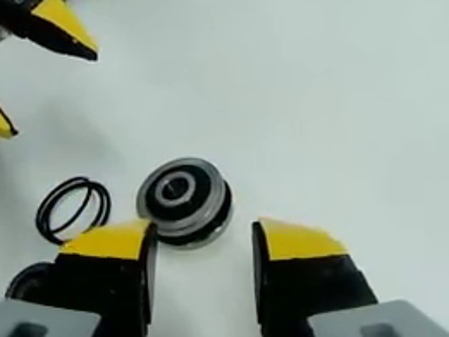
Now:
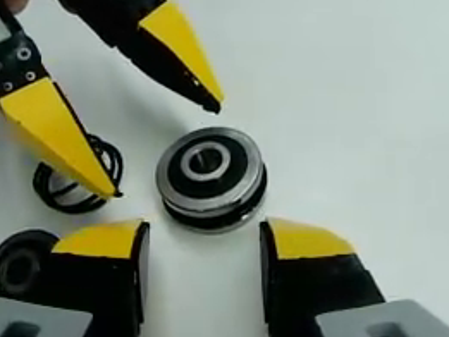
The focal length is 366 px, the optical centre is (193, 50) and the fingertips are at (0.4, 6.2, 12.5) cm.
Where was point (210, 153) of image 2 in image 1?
[179, 182]
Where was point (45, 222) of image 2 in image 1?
[50, 254]
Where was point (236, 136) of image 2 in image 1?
[200, 164]
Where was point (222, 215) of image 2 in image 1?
[194, 232]
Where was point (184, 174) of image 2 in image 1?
[159, 201]
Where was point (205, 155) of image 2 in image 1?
[175, 184]
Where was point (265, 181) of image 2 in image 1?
[229, 200]
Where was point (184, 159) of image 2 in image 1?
[158, 188]
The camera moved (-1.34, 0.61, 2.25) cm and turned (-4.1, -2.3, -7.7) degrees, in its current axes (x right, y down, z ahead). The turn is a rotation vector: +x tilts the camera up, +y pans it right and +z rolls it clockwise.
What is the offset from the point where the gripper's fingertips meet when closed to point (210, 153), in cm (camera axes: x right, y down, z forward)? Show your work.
Same point in image 1: (179, 182)
Lens distortion: small
With the camera's turn undone = (179, 182) rotated by (4.1, 2.3, 7.7) degrees = (178, 151)
Shift in x = 178 - 210 = -32 px
Pixels from centre = 178 - 193 = -15 px
Depth = (focal length * move right - pixels from centre * move ahead) / shift = (366 * (-1.34) - (-15) * 2.25) / (-32) = (-490.44 - (-33.75)) / (-32) = -456.69 / (-32) = 14.3 cm
Right of the camera = (x - centre x) * depth / focal length = (210 - 193) * 14.3 / 366 = 0.7 cm
Down from the camera = (y - centre y) * depth / focal length = (153 - 50) * 14.3 / 366 = 4.0 cm
From the fingertips = (right, down, depth) - fingertips = (0.7, 4.0, 14.3) - (0.4, 6.2, 12.5) = (0.3, -2.2, 1.8) cm
Would the fingertips close on that exact spot? no
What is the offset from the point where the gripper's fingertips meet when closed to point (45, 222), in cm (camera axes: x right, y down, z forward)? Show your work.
Same point in image 1: (50, 254)
Lens distortion: too large to triangulate
Depth by eye ≈ 14.6 cm
Right of the camera ≈ -6.8 cm
Down from the camera ≈ 8.0 cm
From the fingertips = (right, down, depth) - fingertips = (-6.8, 8.0, 14.6) - (0.4, 6.2, 12.5) = (-7.2, 1.8, 2.1) cm
Would the fingertips close on that exact spot? no
